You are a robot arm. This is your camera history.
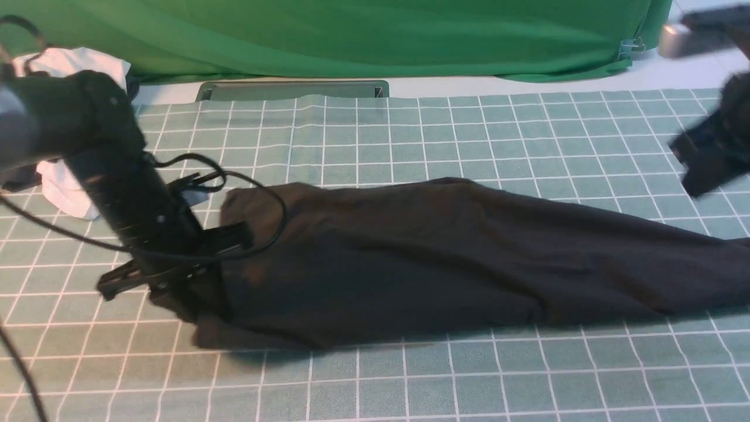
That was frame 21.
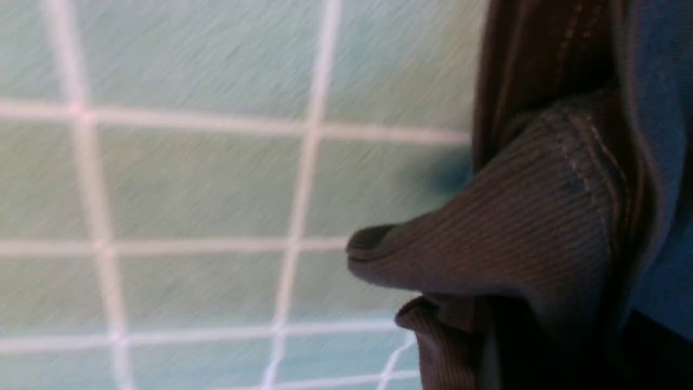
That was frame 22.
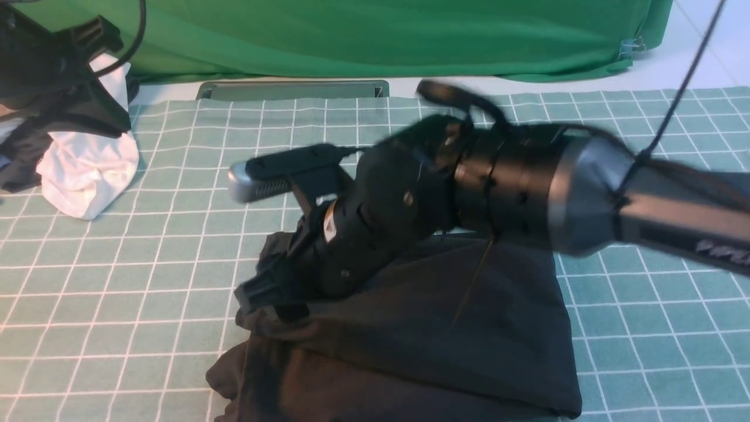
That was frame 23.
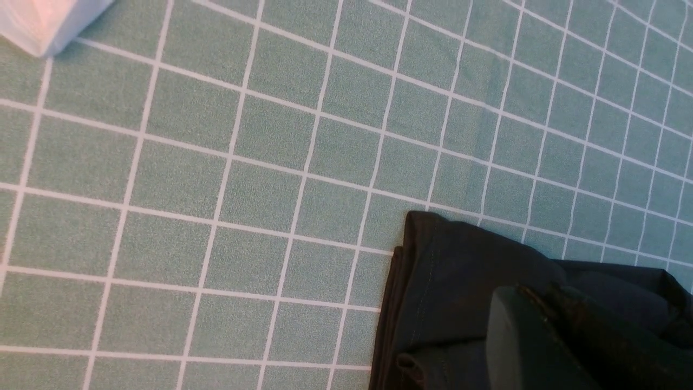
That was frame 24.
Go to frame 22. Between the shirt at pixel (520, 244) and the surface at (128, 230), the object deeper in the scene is the surface at (128, 230).
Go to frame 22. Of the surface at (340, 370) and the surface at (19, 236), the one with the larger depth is the surface at (340, 370).
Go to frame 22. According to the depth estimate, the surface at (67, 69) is 3.8 in from the camera.
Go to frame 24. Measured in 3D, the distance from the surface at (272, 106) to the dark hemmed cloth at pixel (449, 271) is 6.7 in.
